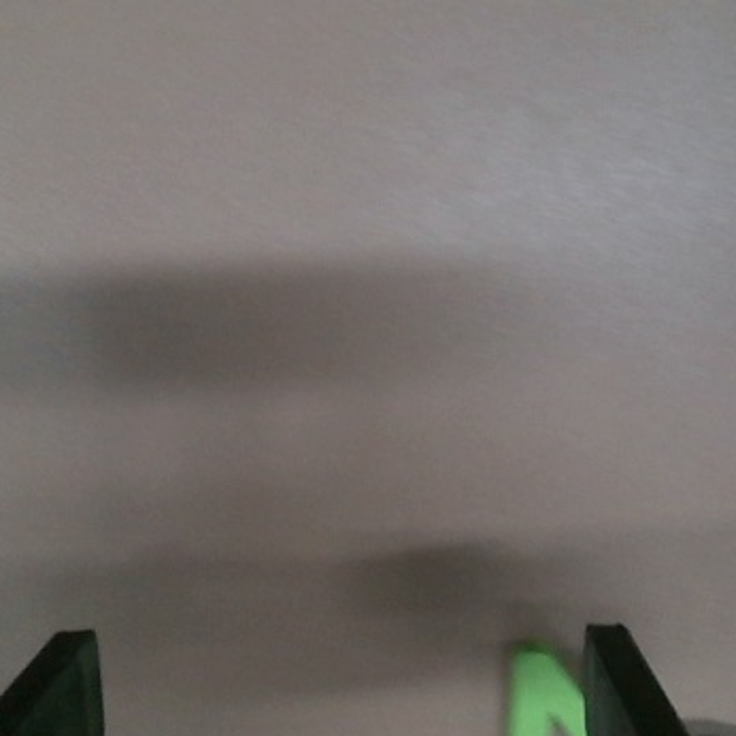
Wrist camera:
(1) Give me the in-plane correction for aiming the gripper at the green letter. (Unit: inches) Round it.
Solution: 2 right, 1 down
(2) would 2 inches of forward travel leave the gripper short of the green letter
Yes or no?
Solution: No
